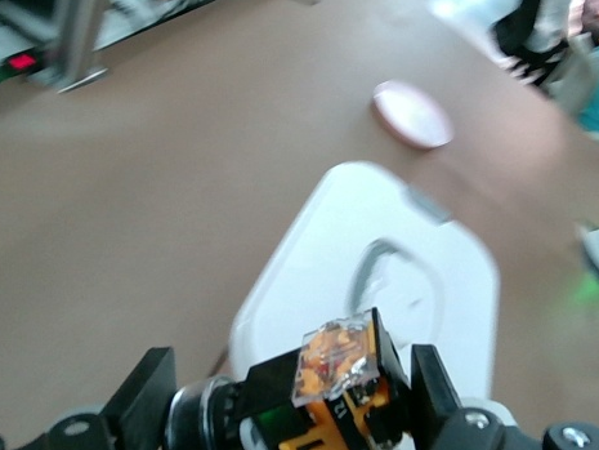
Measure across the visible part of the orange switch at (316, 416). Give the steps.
Actual size ≈ 3.9 cm
Edges: (269, 446), (400, 366)
Size in pixels = √((400 - 269)² + (446 - 366)²) = 153 px
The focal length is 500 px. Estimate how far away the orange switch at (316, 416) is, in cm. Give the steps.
Distance = focal length × actual size / size in pixels = 500 × 3.9 / 153 = 12.7 cm
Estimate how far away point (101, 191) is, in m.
0.574
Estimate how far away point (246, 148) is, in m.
0.743
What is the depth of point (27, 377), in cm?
42.1
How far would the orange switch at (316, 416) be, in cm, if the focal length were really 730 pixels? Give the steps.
Distance = focal length × actual size / size in pixels = 730 × 3.9 / 153 = 18.6 cm
